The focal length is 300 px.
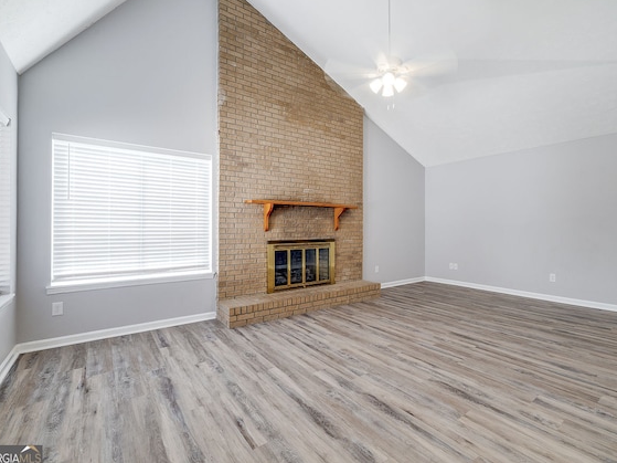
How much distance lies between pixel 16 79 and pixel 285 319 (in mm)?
3460

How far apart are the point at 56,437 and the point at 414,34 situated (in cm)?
467

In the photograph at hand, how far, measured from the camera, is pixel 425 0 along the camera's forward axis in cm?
310

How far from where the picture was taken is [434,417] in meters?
1.77

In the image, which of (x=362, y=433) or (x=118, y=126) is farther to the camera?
(x=118, y=126)

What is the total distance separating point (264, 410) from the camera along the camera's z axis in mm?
1895

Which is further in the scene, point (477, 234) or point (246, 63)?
point (477, 234)

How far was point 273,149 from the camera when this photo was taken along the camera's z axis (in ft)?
14.0

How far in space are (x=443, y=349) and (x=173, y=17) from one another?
463 cm

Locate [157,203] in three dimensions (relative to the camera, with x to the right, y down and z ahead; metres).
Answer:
(-1.72, -0.32, 3.57)

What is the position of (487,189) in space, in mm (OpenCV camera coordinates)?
(3270, -762, 5297)

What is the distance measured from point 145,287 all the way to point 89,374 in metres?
1.10

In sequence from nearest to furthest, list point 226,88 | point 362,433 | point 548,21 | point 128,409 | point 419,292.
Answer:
1. point 362,433
2. point 128,409
3. point 548,21
4. point 226,88
5. point 419,292

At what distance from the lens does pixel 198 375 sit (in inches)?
93.9

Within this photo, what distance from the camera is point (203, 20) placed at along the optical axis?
12.4 ft

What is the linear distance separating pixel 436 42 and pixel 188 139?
3.16 metres

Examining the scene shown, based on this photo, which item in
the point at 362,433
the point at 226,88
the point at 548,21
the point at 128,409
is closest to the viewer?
the point at 362,433

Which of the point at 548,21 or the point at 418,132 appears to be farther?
the point at 418,132

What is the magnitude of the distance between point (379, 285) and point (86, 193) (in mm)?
3960

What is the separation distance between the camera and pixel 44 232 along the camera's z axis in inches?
117

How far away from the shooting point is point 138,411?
6.33 ft

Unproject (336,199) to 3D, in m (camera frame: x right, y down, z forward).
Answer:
(0.47, -0.52, 4.92)

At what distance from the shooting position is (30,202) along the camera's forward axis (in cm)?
292
